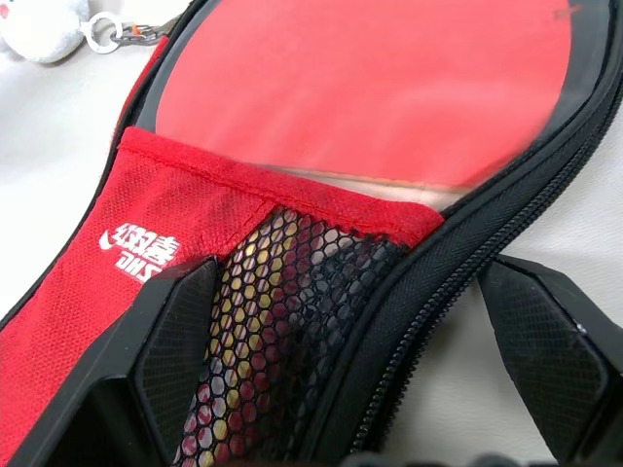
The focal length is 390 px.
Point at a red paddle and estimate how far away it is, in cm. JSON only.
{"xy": [370, 87], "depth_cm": 12.0}
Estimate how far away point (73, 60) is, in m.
0.217
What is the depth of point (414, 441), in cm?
8.9
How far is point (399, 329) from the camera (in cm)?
8.0
